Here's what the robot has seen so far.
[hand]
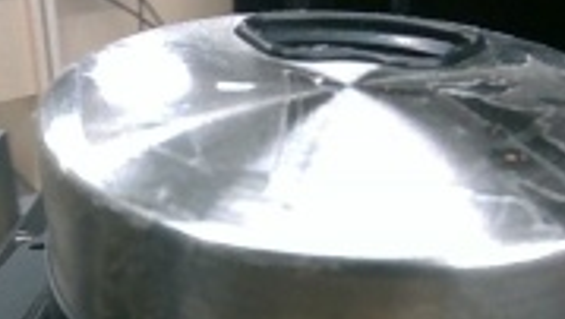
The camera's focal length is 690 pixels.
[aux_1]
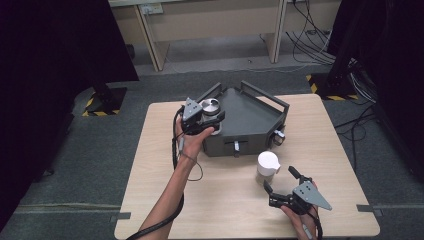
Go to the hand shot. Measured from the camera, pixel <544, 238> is 5.3 centimeters away.
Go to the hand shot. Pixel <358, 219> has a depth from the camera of 5.4 centimeters.
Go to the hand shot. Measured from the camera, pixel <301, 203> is 5.5 centimeters away.
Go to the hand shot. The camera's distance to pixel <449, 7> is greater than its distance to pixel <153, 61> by 112.4 centimeters.
